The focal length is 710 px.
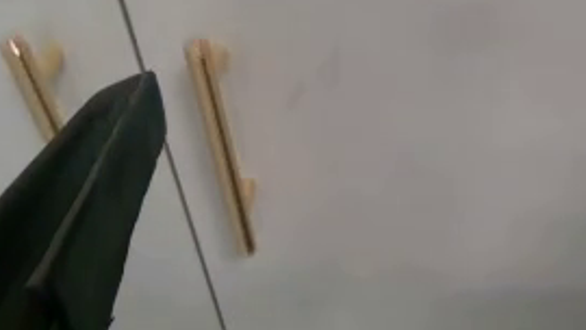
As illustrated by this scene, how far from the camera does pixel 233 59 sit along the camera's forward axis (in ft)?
1.078

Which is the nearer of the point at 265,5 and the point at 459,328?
the point at 265,5

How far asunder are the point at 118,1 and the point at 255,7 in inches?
2.30

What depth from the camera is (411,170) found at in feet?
1.246

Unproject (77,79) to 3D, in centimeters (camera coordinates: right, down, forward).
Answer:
(-10.1, -4.2, 34.7)

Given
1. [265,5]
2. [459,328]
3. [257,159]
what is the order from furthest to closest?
[459,328], [257,159], [265,5]

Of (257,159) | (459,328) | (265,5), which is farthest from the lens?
(459,328)

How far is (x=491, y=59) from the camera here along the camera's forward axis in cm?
31.4

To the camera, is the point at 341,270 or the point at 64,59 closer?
the point at 64,59

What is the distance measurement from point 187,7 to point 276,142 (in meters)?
0.093

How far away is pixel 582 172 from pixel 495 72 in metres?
0.094

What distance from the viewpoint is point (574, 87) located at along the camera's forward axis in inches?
12.73

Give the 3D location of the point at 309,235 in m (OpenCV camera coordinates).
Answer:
(0.012, 0.042, 0.434)

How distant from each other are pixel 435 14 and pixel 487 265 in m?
0.211

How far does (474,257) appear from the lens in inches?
17.37

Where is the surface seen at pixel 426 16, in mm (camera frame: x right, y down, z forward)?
(59, -65, 298)

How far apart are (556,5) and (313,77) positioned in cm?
11.5

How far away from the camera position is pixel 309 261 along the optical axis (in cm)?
45.8

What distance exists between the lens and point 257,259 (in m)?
0.460

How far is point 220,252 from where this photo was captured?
0.456 meters

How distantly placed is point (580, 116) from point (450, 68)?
0.248 feet

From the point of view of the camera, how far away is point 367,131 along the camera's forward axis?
35.8 centimetres
